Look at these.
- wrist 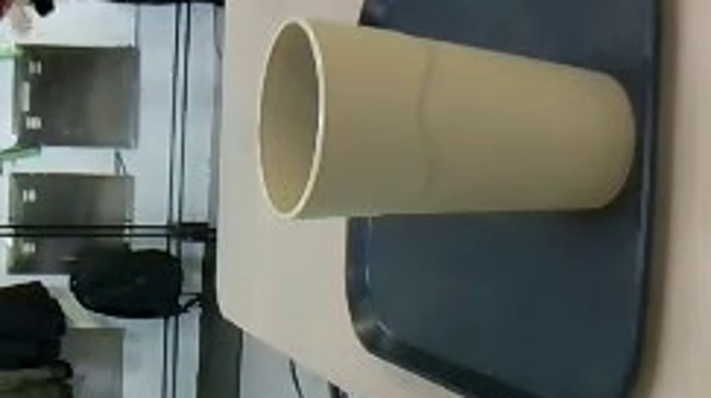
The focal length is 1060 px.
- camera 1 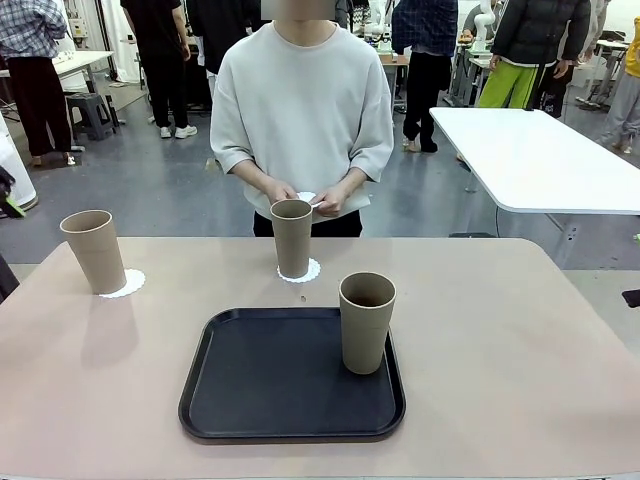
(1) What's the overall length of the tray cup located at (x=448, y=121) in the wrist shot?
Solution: 6.8 inches
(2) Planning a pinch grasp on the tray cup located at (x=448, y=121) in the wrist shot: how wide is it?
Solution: 3.0 inches
